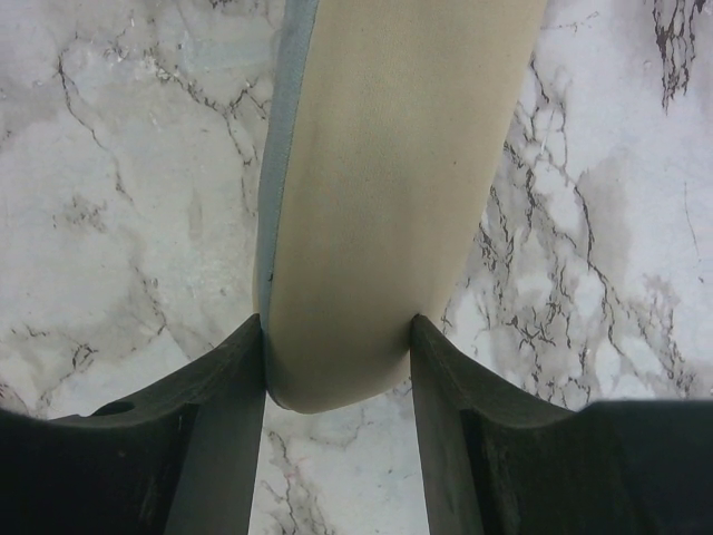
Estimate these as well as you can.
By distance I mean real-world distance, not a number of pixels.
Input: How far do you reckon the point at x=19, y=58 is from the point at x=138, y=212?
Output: approximately 6.4 centimeters
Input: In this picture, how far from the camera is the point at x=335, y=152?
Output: approximately 10.9 centimeters
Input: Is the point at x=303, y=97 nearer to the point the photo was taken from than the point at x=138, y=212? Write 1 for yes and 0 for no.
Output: 1
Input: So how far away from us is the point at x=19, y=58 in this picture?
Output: approximately 15.3 centimeters
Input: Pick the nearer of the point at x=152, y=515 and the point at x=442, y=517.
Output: the point at x=152, y=515
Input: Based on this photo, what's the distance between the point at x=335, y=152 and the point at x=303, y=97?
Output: approximately 1.5 centimeters
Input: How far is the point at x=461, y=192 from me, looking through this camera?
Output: approximately 12.4 centimeters
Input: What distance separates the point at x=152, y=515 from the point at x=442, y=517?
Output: approximately 5.4 centimeters
